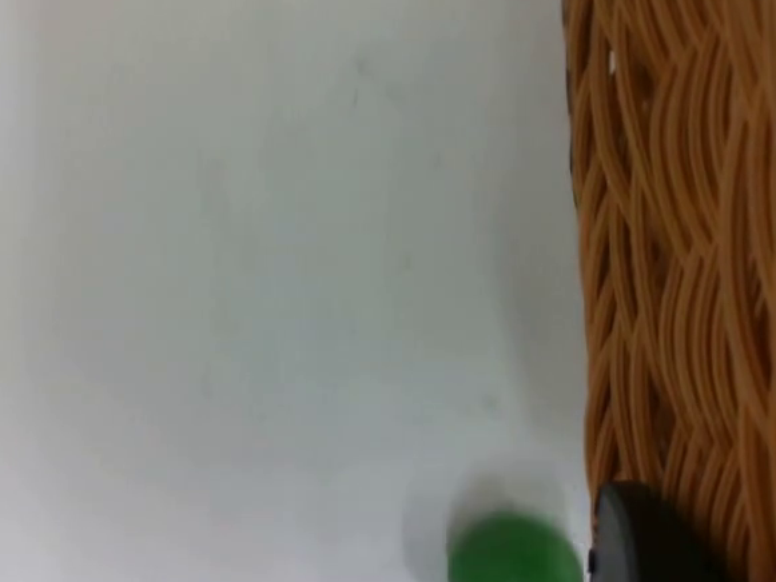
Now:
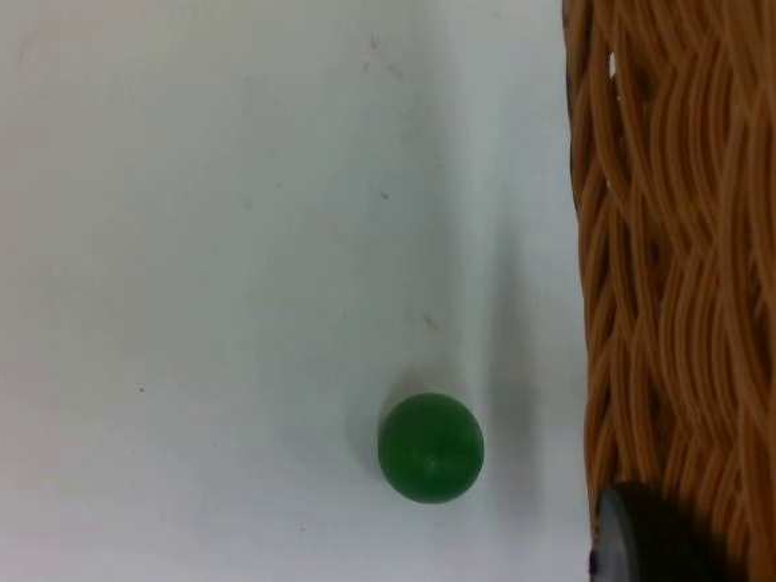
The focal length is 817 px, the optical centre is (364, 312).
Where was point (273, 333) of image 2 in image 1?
[291, 458]
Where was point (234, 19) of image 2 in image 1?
[169, 56]
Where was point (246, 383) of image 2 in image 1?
[268, 531]
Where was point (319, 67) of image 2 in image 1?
[295, 91]
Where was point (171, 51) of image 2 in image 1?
[94, 123]
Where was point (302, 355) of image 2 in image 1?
[334, 477]
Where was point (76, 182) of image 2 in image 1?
[4, 331]
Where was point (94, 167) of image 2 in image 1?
[23, 306]
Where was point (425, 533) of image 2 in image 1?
out of view
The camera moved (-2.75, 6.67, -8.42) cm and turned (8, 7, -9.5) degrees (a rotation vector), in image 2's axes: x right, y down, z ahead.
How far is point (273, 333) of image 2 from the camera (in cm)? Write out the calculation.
Match in image 1: (291, 458)
Lens distortion: small
Without the rotation = (291, 458) rotated by (-8, -7, 9.5) degrees = (150, 560)
Disparity in y = 560 - 333 = 227 px
Pixels from centre = 560 - 312 = 248 px
Depth = (focal length · move down - pixels from centre · move ahead) / disparity = (817 · 6.67 - 248 · (-8.42)) / 227 = (5449.39 - (-2088.16)) / 227 = 7537.55 / 227 = 33.2 cm
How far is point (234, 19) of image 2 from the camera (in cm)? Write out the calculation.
Match in image 1: (169, 56)
Lens distortion: small
Without the rotation = (169, 56) rotated by (-8, -7, 9.5) degrees = (106, 134)
Disparity in x = 106 - 234 = -128 px
Pixels from centre = 106 - 364 = -258 px
Depth = (focal length · move right - pixels from centre · move ahead) / disparity = (817 · (-2.75) - (-258) · (-8.42)) / (-128) = (-2246.75 - 2172.36) / (-128) = -4419.11 / (-128) = 34.5 cm
